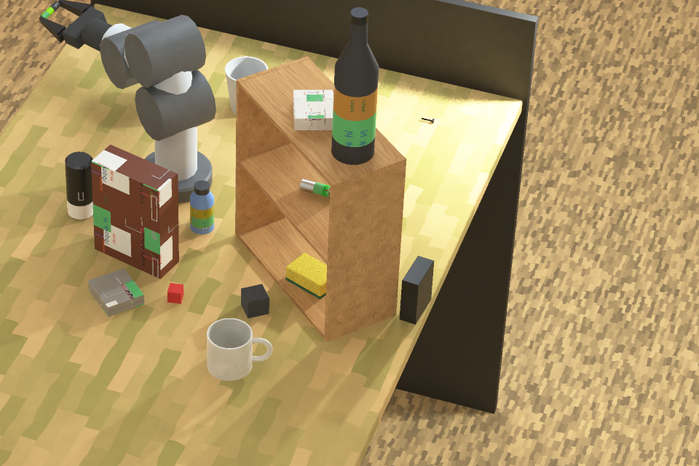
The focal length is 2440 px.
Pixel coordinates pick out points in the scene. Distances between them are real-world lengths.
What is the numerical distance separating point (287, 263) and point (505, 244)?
82.6 centimetres

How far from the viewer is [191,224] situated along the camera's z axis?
4.703 metres

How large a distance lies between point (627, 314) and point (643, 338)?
9.2cm

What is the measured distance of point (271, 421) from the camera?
4.326m

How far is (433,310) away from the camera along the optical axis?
551.3 centimetres

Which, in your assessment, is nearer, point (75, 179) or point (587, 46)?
point (75, 179)

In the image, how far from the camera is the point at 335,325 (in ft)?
14.667

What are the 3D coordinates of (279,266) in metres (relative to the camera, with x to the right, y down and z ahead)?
(-0.132, 0.063, 4.628)

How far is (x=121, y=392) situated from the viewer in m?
4.366

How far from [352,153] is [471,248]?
1.135 meters

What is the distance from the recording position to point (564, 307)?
5.942 meters

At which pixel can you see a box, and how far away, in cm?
(313, 109), 435.7 cm

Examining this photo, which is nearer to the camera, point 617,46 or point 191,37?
point 191,37

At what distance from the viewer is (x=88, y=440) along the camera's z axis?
4273mm

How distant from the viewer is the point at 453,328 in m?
5.528

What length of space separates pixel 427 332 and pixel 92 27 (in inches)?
44.45

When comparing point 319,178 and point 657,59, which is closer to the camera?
point 319,178

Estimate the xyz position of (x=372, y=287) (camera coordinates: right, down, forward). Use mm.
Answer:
(42, 99, 4463)
